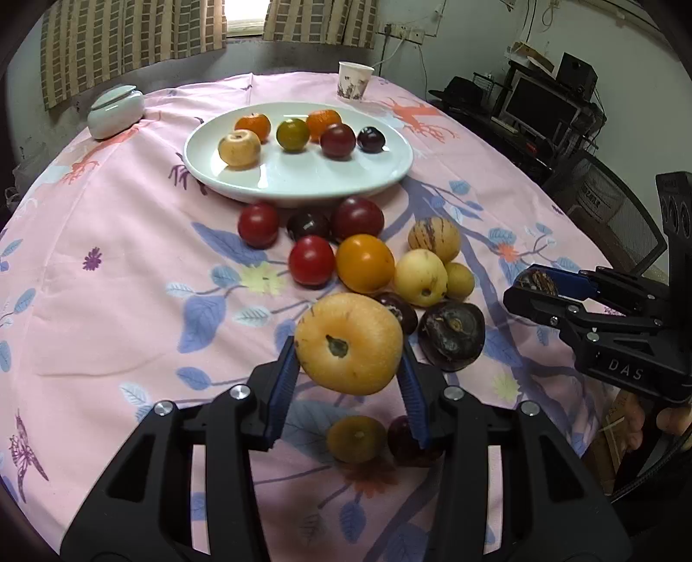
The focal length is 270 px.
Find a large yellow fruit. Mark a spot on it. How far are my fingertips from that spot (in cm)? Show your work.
Where the fingertips would meet: pixel (345, 343), depth ≈ 13.1 cm
Large yellow fruit: pixel (348, 343), depth ≈ 9.7 cm
Forward = object depth - fingertip depth = 9.7 - 13.1 = -3.4 cm
Right of the fingertips ≈ 0.1 cm
Down from the fingertips ≈ -0.9 cm
Straight-line distance = √(forward² + right² + down²) = √((-3.4)² + 0.1² + (-0.9)²) = 3.5 cm
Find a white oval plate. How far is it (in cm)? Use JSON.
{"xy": [303, 182], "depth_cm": 24.4}
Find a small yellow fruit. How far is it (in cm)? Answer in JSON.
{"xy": [356, 439], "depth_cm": 10.3}
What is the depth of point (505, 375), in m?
0.152
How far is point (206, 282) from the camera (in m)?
0.164
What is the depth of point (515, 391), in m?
0.142
